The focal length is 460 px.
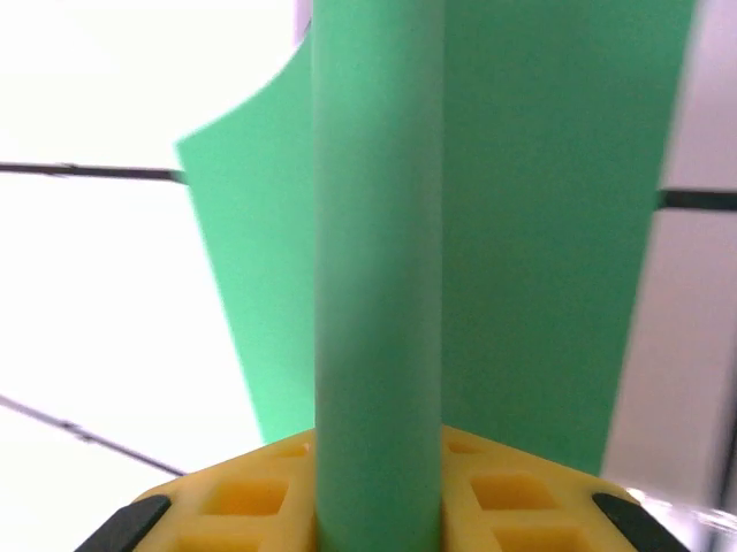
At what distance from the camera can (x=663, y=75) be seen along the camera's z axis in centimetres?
8.0

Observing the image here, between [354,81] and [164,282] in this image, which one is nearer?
[354,81]

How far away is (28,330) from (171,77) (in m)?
0.12

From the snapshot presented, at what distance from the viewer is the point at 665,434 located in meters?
0.09

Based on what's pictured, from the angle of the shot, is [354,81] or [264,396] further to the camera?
[264,396]

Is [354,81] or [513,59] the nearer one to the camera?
[354,81]

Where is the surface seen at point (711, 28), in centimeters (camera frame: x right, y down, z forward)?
(6.0, -4.4, 7.9)

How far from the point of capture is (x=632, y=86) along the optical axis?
0.268 ft

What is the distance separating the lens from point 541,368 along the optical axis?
3.75 inches

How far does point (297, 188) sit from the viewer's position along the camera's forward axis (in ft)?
0.37

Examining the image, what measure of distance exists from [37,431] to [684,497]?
0.23 m

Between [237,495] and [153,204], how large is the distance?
10.4 cm

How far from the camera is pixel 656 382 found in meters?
0.09

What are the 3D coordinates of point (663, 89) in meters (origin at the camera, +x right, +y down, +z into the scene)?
(0.053, -0.034, 0.080)

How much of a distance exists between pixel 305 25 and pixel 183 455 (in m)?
0.14

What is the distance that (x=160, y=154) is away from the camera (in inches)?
5.44

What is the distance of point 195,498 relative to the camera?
6.4 cm
